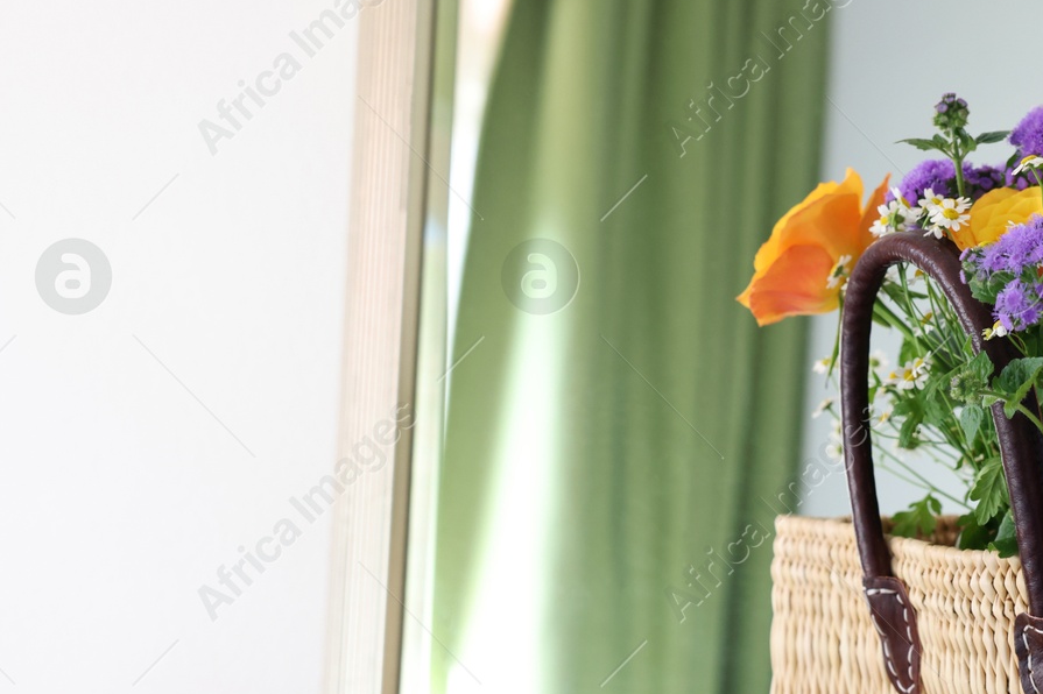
The brown leather handle at pixel column 1030, row 495 has a depth from the camera of 0.773 m.
The yellow flower at pixel column 811, row 252 lies at roughly 0.879 m from the camera.
Seen from the camera, pixel column 528, row 524 lies at a depth of 1.144 m.
The photo places pixel column 397, row 604 at a depth of 1.155 m.
Relative to the camera, pixel column 371, row 157 sits at a depth of 1.157 m.
